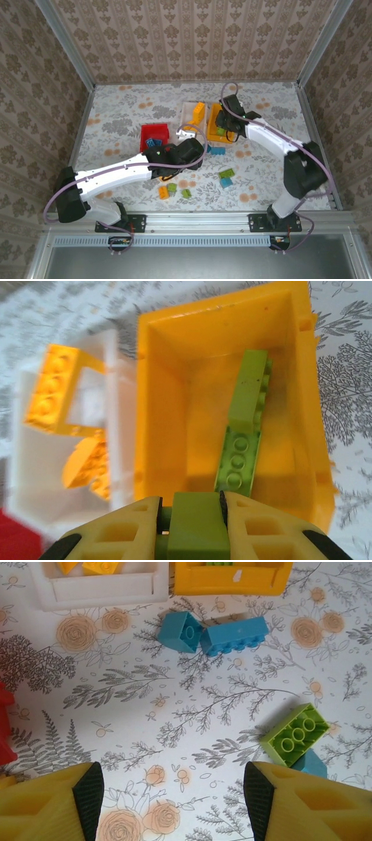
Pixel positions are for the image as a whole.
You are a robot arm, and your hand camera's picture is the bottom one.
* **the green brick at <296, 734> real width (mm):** 34
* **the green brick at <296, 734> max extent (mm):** 65
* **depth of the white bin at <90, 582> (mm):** 240
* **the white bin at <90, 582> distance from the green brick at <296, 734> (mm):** 245
